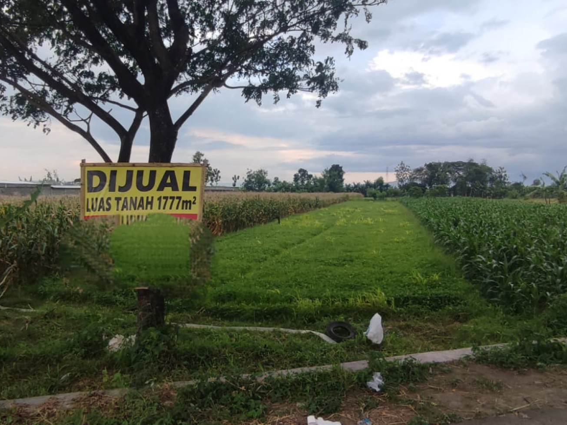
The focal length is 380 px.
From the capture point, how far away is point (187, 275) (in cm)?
290

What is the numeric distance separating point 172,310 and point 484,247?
5.68m

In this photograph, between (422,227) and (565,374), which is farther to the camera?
(422,227)

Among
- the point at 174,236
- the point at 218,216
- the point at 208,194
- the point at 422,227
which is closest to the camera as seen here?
the point at 174,236

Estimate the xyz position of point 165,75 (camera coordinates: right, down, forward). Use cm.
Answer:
(-128, -148, 403)

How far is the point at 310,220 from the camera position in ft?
62.2

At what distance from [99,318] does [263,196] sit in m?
17.7

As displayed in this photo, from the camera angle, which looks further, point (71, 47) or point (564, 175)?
point (564, 175)

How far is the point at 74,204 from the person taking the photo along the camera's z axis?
856cm

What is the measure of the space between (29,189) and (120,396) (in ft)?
58.2

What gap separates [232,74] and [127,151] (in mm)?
2016

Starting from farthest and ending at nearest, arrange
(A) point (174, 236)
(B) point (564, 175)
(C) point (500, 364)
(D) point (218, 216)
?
(B) point (564, 175) > (D) point (218, 216) > (C) point (500, 364) > (A) point (174, 236)

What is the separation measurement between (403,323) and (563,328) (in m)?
1.75

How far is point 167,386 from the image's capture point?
9.40 ft

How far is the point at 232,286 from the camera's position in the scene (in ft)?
20.6

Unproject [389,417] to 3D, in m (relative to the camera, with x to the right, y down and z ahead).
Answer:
(0.71, 1.39, 2.60)

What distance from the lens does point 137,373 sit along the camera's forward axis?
9.88ft

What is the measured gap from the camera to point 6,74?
5.26 m

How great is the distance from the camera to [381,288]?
628 centimetres

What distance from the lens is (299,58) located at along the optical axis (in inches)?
236

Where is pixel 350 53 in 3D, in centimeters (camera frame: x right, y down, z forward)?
(108, -260, 628)

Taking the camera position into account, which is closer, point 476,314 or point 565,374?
point 565,374

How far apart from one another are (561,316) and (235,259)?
19.2 feet
